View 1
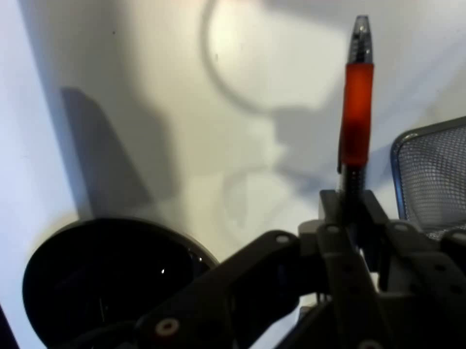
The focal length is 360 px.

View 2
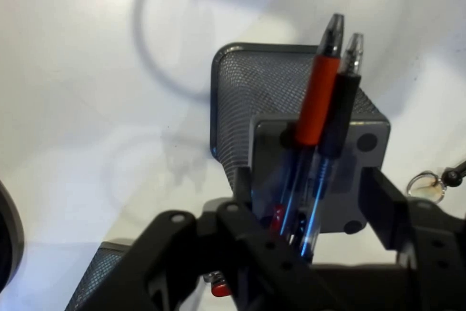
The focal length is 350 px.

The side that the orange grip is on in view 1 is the right.
